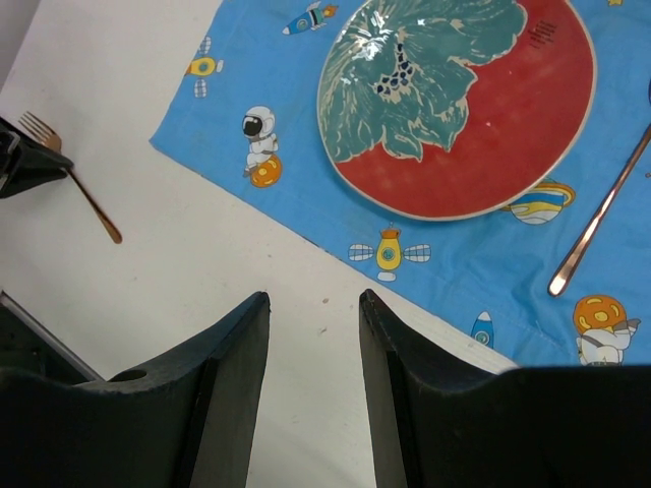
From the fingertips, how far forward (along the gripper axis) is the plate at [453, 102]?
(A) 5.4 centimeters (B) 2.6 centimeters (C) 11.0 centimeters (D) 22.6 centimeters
(D)

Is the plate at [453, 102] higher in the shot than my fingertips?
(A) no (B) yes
(B)

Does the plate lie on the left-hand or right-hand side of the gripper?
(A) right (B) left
(A)

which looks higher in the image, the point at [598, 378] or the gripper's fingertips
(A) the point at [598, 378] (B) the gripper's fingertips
(B)

